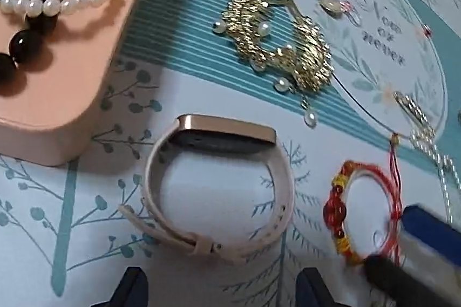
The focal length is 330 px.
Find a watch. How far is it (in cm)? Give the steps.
Position in the image: (205, 134)
Edges: (184, 250), (256, 124)
Apparent size = √((256 - 184)² + (250 - 124)²) = 145 px
Actual size ≈ 5.9 cm
Distance from the camera = focal length · actual size / apparent size = 330 · 5.9 / 145 = 13.4 cm
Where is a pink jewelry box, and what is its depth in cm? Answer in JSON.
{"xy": [46, 127], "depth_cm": 8.3}
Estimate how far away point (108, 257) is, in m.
0.127
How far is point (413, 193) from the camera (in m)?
0.210
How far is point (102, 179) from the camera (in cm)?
13.1
